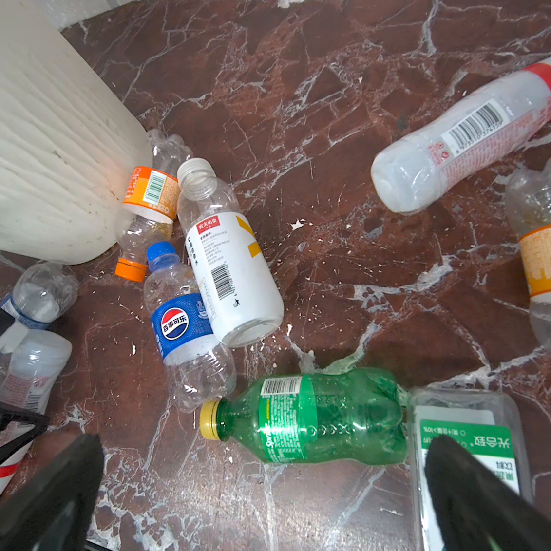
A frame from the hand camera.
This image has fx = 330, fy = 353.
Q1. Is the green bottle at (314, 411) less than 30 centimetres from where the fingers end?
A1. Yes

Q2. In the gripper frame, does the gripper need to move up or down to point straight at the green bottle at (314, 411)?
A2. Down

